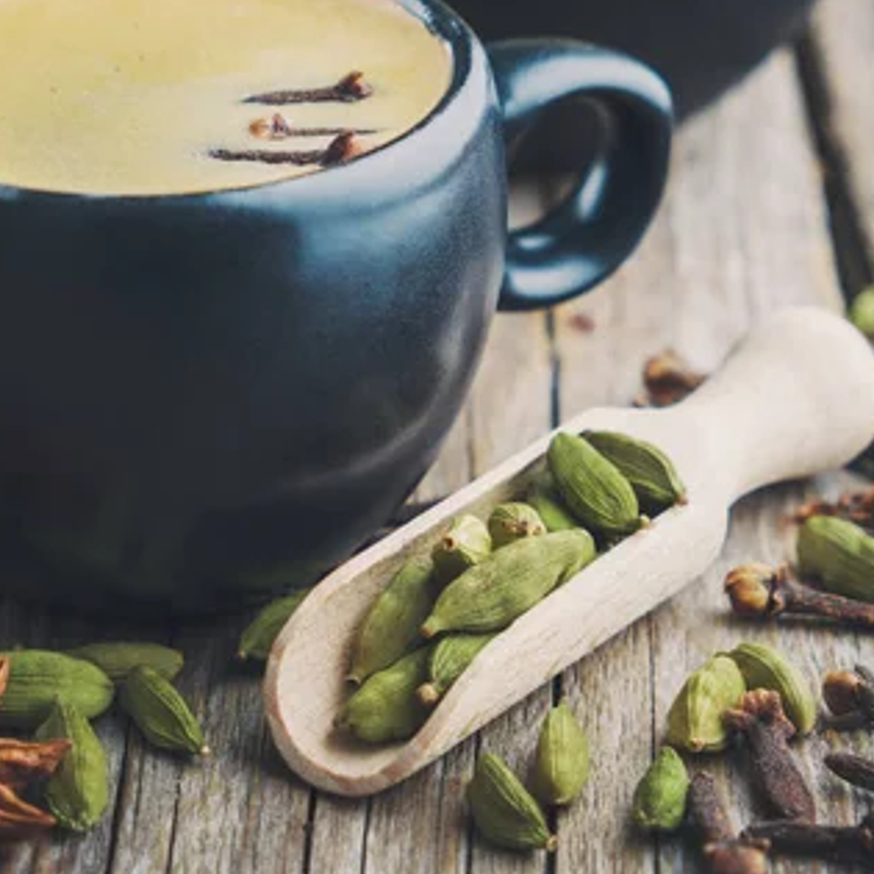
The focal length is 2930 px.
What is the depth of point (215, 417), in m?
0.29
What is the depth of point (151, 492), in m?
0.30
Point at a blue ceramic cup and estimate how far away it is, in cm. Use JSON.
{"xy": [176, 317], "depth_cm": 28.8}
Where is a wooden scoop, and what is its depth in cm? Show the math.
Pixel: (720, 464)
Endpoints: (281, 747), (869, 353)
Apparent span = sqrt((869 - 281)^2 + (747 - 353)^2) = 708 px
True span ≈ 7.7 cm
Depth = focal length * true span / apparent span = 2930 * 7.7 / 708 = 31.9 cm
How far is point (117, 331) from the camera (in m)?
0.29
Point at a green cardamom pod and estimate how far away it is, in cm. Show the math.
Pixel: (509, 584)
Endpoints: (420, 633), (589, 536)
Apparent span = sqrt((589 - 420)^2 + (633 - 536)^2) = 195 px
True span ≈ 2.0 cm
Depth = focal length * true span / apparent span = 2930 * 2.0 / 195 = 30.1 cm
